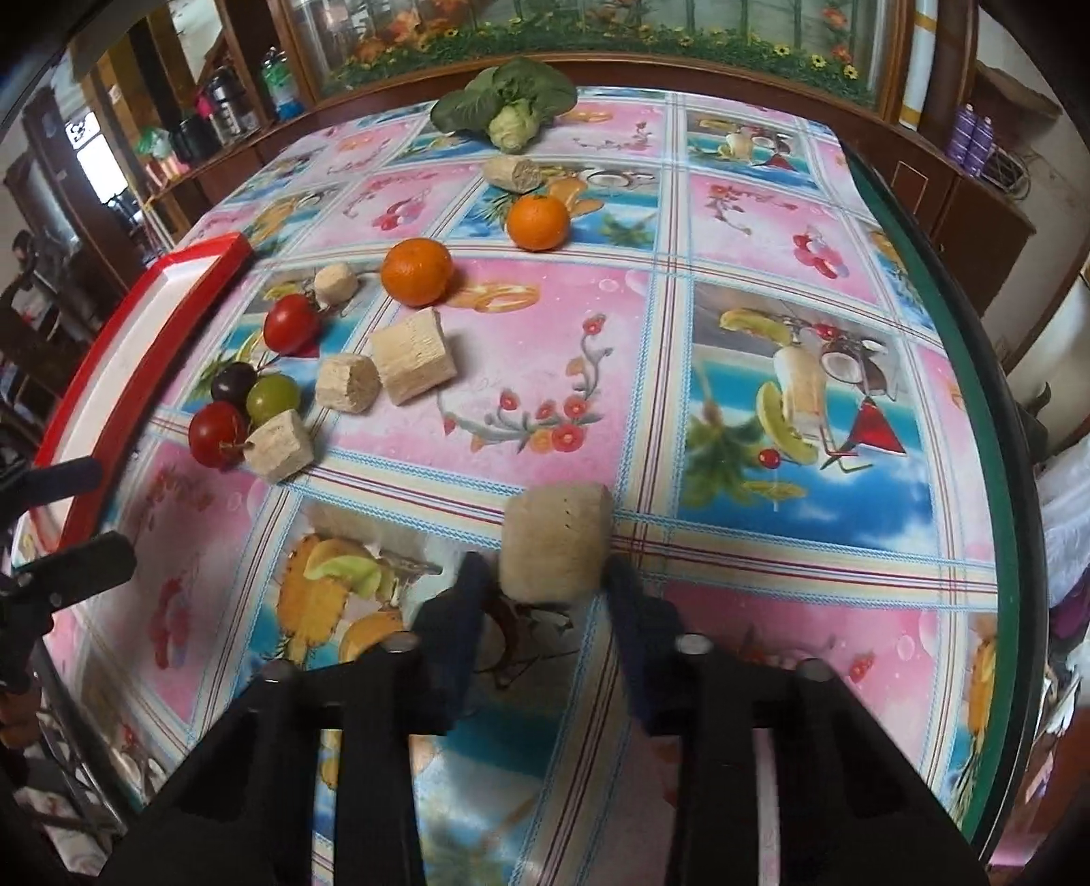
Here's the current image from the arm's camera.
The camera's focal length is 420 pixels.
1. If a detector's box for the red tomato at pixel (293, 321) landed squarely on the beige cut chunk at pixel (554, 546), is the box displaced to the right or left of where it belongs?
right
2. Sweeping your eyes across from the left edge, would the red tomato at pixel (293, 321) be seen before or after the midpoint?
before
